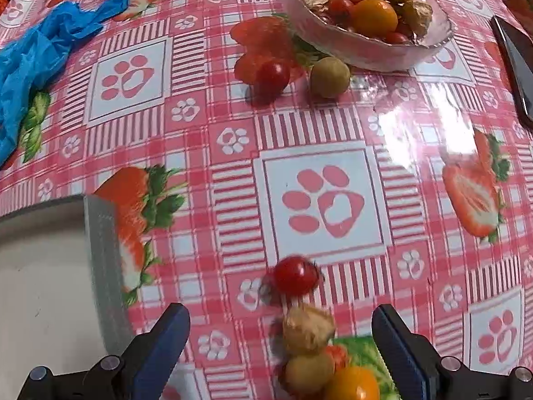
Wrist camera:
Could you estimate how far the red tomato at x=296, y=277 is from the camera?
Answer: Roughly 141 millimetres
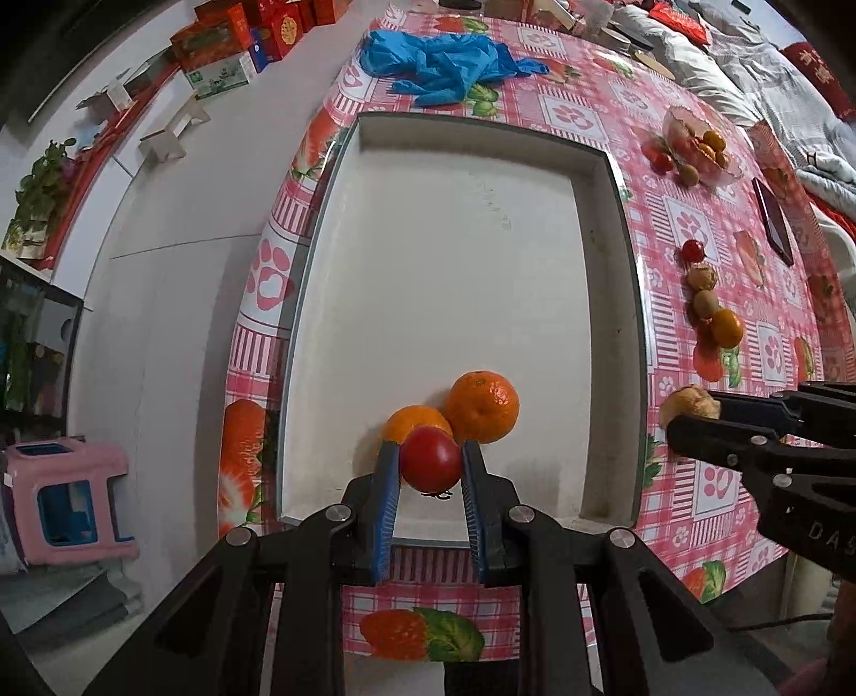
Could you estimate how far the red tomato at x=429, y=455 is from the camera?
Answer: Roughly 112 millimetres
